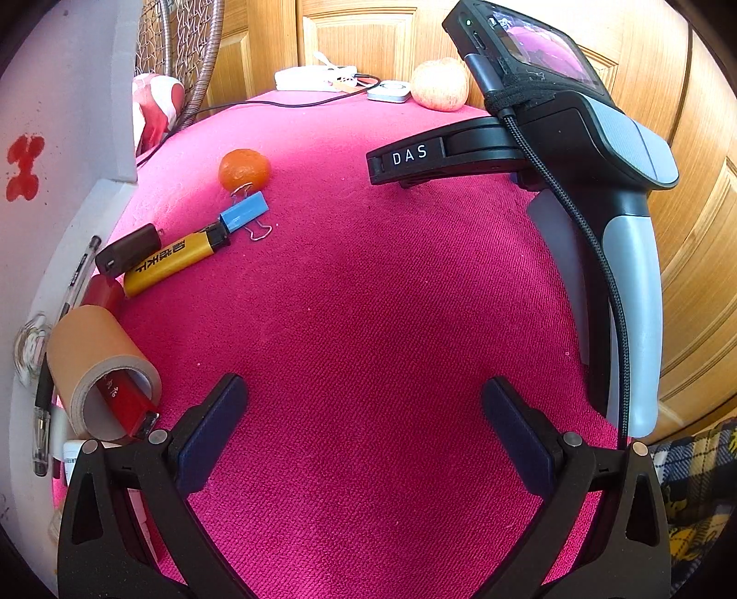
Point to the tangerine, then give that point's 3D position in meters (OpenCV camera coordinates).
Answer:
(244,169), at (-0.087, -0.096, 0.177)

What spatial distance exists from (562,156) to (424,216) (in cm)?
11.5

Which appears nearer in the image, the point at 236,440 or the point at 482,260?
the point at 236,440

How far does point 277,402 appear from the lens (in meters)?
0.109

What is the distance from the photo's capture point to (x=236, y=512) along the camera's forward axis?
8.0cm

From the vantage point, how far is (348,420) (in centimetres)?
10.6

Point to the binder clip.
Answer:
(244, 213)

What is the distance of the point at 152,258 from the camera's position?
14.1cm

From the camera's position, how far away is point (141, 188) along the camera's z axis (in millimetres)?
223

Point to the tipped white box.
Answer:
(69, 138)

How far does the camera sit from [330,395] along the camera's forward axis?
112 mm

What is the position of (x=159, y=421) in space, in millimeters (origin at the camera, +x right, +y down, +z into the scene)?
(-96, 56, 98)

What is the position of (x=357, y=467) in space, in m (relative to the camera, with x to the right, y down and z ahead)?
(-0.003, 0.063, 0.095)

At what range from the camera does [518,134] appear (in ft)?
0.254

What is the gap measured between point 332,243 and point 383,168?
52 millimetres

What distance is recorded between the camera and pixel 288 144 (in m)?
0.250

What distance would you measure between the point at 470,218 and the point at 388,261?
0.237ft

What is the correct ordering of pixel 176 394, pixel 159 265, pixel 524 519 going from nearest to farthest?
1. pixel 524 519
2. pixel 176 394
3. pixel 159 265

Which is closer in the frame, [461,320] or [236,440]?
[236,440]

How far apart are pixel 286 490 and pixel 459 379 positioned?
0.280 ft
